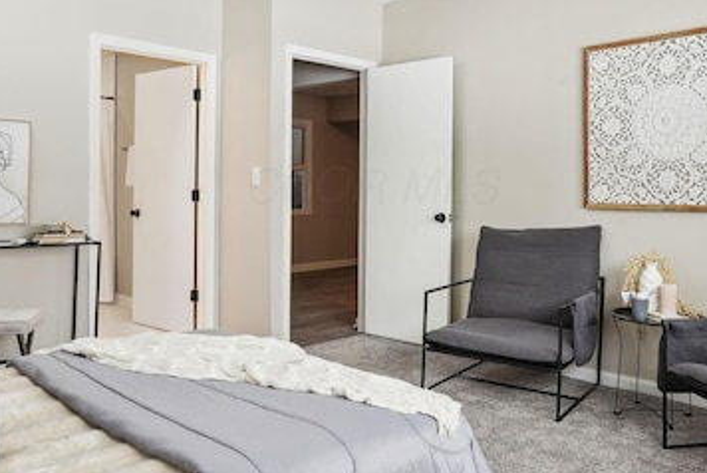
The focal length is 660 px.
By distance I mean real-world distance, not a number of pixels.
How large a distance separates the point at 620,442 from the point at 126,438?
91.2 inches

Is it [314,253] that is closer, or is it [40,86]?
[40,86]

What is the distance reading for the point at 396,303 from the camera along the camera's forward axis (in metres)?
4.99

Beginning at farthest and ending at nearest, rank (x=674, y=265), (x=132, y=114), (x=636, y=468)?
1. (x=132, y=114)
2. (x=674, y=265)
3. (x=636, y=468)

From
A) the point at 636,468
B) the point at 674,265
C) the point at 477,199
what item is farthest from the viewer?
the point at 477,199

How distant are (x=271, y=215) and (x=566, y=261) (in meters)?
1.99

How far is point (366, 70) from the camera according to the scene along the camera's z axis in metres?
5.07

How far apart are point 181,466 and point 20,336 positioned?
2.66 m

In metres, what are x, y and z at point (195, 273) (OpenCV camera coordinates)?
(-1.16, 0.26, 4.93)

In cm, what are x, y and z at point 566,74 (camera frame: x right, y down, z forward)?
(134, -102, 402)

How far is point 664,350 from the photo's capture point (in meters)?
2.98

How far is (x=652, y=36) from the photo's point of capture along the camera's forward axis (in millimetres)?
3604

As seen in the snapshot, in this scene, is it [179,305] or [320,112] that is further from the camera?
[320,112]

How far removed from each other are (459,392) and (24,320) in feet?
7.80

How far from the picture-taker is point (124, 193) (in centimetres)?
610

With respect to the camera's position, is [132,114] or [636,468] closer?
[636,468]

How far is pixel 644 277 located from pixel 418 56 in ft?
7.74

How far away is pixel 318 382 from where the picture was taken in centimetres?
201

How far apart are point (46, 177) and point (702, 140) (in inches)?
150

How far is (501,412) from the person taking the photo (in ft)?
11.4

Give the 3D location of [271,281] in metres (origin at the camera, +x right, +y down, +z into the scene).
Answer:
(-0.56, 0.30, 4.57)

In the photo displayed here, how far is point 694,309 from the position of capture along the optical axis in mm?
3538

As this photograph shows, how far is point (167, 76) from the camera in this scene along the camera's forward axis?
508 centimetres
